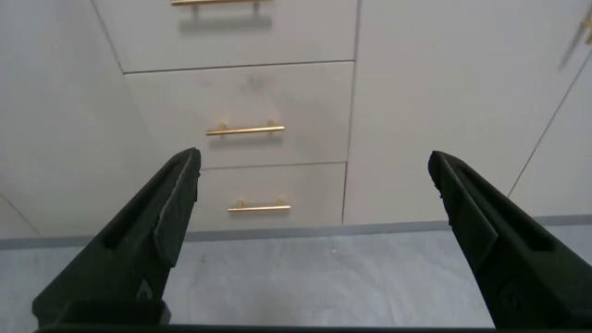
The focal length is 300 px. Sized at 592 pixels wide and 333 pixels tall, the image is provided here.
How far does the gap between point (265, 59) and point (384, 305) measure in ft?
1.951

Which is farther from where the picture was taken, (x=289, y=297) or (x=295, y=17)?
(x=289, y=297)

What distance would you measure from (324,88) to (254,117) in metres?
0.135

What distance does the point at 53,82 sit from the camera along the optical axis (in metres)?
0.495

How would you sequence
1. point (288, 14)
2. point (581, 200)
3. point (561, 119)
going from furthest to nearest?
point (581, 200) → point (561, 119) → point (288, 14)

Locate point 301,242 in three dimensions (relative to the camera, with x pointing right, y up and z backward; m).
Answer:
(0.018, -0.213, -0.830)

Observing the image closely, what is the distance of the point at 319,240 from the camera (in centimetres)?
83.0

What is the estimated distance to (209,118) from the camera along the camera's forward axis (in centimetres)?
55.0

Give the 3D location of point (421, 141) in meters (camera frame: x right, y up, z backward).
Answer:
(0.253, 0.047, -0.600)

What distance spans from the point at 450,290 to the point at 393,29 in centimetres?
60.1

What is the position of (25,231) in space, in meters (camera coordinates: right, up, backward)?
(-0.703, -0.174, -0.781)

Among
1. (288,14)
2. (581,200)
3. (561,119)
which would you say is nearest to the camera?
(288,14)

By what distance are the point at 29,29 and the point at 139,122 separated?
195 mm

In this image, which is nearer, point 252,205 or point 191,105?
point 191,105

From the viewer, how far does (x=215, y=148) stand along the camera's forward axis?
1.964 ft

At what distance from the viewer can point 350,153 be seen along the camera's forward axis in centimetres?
61.4

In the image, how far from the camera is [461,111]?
551mm

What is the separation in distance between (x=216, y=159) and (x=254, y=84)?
0.627 ft

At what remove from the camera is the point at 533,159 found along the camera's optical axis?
0.646 meters

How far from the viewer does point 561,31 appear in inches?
17.93

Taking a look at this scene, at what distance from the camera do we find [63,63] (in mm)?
473

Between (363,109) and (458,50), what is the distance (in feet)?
0.563
